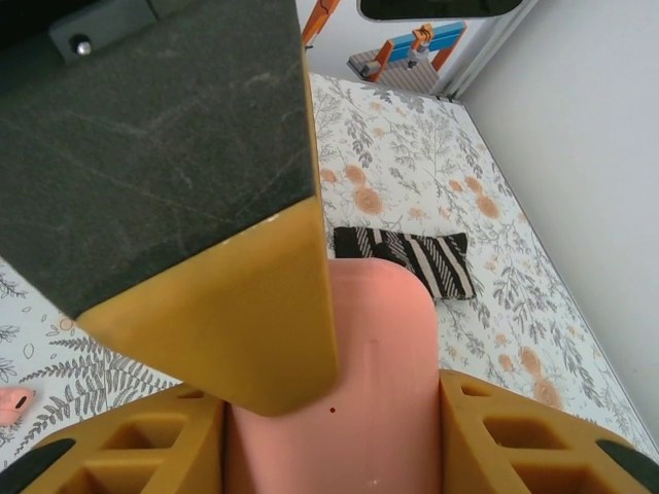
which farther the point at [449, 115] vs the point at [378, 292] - The point at [449, 115]
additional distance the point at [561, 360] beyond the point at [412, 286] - 38.8 cm
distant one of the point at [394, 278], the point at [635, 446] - The point at [635, 446]
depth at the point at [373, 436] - 7.5 cm
